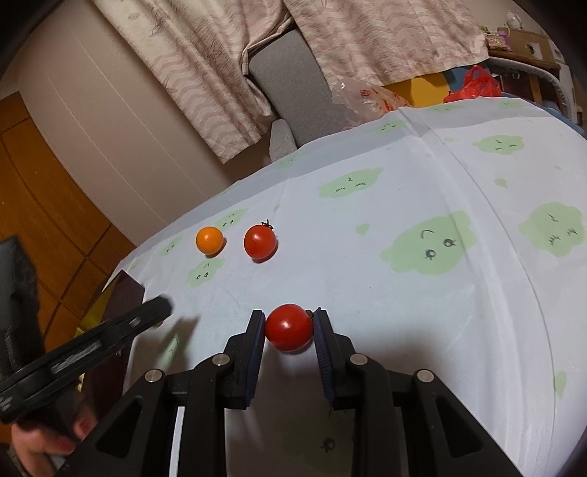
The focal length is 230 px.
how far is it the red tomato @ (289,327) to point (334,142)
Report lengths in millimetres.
302 millimeters
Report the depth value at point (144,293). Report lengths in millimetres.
326 millimeters
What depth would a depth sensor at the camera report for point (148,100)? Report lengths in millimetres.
848 millimeters
